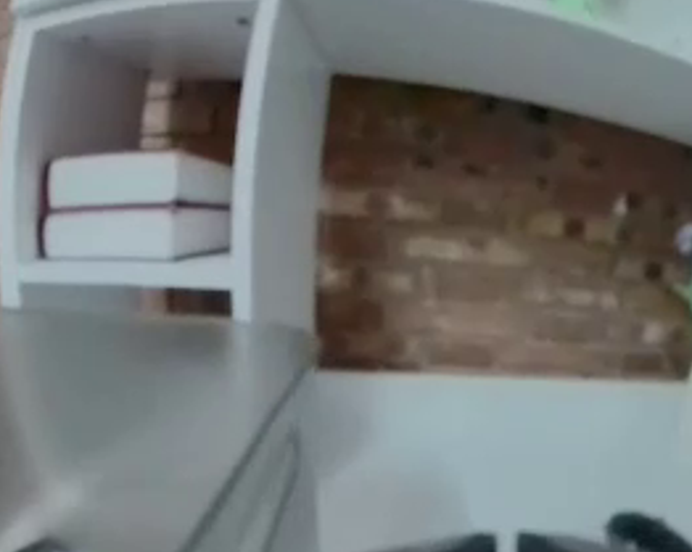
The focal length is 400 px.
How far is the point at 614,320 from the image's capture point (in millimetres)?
590

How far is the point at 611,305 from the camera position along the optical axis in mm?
588

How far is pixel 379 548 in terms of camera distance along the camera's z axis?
0.342 metres

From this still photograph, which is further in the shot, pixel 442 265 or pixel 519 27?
pixel 442 265

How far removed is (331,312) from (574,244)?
42.0 cm

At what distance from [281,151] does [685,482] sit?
0.645 metres

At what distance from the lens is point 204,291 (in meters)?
0.694

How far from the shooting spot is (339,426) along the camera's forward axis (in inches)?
23.35

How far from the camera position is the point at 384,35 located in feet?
1.359

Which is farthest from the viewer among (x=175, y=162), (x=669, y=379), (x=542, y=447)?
(x=669, y=379)

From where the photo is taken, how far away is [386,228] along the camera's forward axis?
63.9 centimetres

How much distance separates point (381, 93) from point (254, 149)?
346 mm

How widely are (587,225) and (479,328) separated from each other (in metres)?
0.257

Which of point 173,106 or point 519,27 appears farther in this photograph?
point 173,106

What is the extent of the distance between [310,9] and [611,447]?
679mm

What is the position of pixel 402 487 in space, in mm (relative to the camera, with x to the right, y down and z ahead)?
(54, 250, 437)

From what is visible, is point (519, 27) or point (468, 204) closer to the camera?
point (519, 27)

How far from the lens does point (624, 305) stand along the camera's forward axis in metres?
0.583

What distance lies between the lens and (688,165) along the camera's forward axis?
0.530 metres

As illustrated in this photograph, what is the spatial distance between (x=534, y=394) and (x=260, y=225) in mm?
465

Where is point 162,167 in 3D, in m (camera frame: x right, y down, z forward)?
(-0.177, -0.103, 0.400)

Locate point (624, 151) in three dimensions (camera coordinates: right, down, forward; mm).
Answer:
(444, -232, 553)

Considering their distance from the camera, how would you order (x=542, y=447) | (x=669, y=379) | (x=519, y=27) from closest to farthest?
(x=519, y=27), (x=542, y=447), (x=669, y=379)
